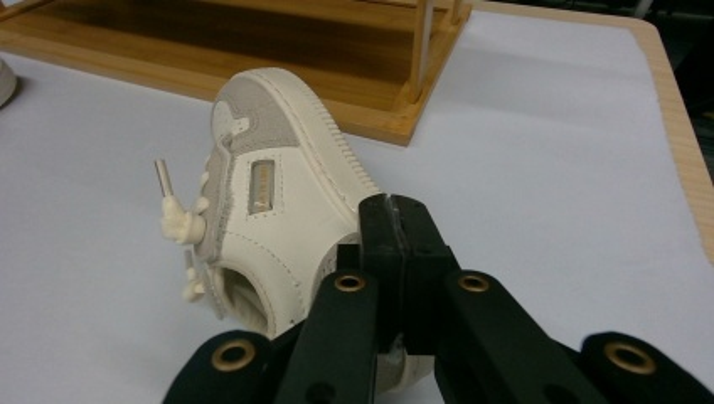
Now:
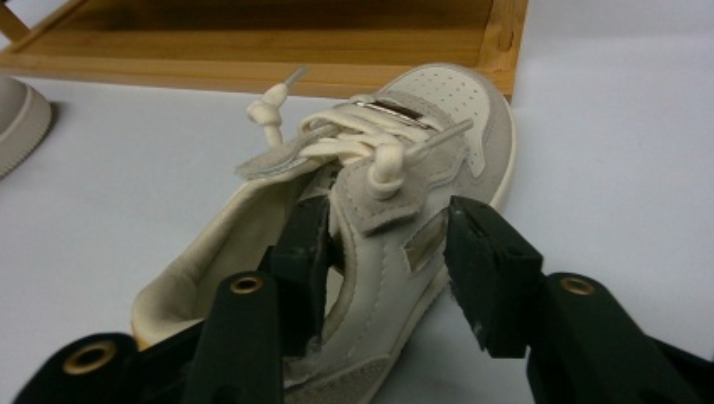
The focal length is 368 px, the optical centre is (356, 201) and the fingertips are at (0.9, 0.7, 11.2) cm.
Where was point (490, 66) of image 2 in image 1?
[399, 113]
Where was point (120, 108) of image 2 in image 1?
[86, 93]
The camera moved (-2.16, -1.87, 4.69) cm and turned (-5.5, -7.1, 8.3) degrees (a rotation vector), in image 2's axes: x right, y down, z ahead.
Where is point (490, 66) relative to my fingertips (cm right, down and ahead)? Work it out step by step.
In image 1: (399, 113)
Lens distortion: small
Without the rotation = (399, 113) rotated by (5.5, 7.1, -8.3) degrees = (431, 63)
Disparity in x = 431 − 490 = -59 px
Pixels from centre = 431 − 356 = 75 px
Depth = (focal length × move right − pixels from centre × move ahead) ÷ disparity = (368 × (-2.16) − 75 × 4.69) ÷ (-59) = (-794.88 − 351.75) ÷ (-59) = -1146.63 ÷ (-59) = 19.4 cm
Right of the camera = (x − centre x) × depth ÷ focal length = (490 − 356) × 19.4 ÷ 368 = 7.1 cm
Down from the camera = (y − centre y) × depth ÷ focal length = (66 − 201) × 19.4 ÷ 368 = -7.1 cm
From the fingertips = (right, down, depth) − fingertips = (7.1, -7.1, 19.4) − (0.9, 0.7, 11.2) = (6.2, -7.8, 8.2) cm
Would the fingertips close on that exact spot? no
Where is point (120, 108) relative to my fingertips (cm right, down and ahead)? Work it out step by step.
In image 1: (86, 93)
Lens distortion: small
Without the rotation = (86, 93) rotated by (5.5, 7.1, -8.3) degrees = (130, 99)
Disparity in x = 130 − 120 = 10 px
Pixels from centre = 130 − 356 = -226 px
Depth = (focal length × move right − pixels from centre × move ahead) ÷ disparity = (368 × (-2.16) − (-226) × 4.69) ÷ 10 = (-794.88 − (-1059.94)) ÷ 10 = 265.06 ÷ 10 = 26.5 cm
Right of the camera ≈ -17.2 cm
Down from the camera ≈ -6.8 cm
From the fingertips = (right, down, depth) − fingertips = (-17.2, -6.8, 26.5) − (0.9, 0.7, 11.2) = (-18.1, -7.5, 15.3) cm
Would the fingertips close on that exact spot? no
